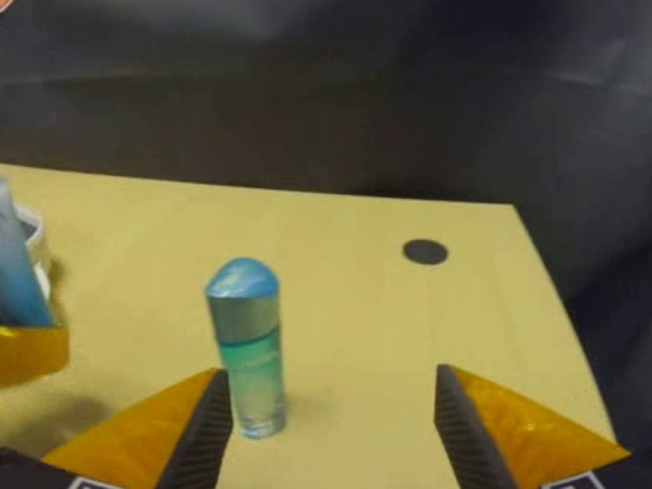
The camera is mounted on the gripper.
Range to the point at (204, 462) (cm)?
~11.8cm

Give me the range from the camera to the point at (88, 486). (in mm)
~78mm

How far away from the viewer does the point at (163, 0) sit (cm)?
~65.1cm

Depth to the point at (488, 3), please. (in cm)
~59.5cm

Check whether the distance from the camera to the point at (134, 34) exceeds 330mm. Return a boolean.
true

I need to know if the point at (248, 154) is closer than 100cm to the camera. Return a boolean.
true

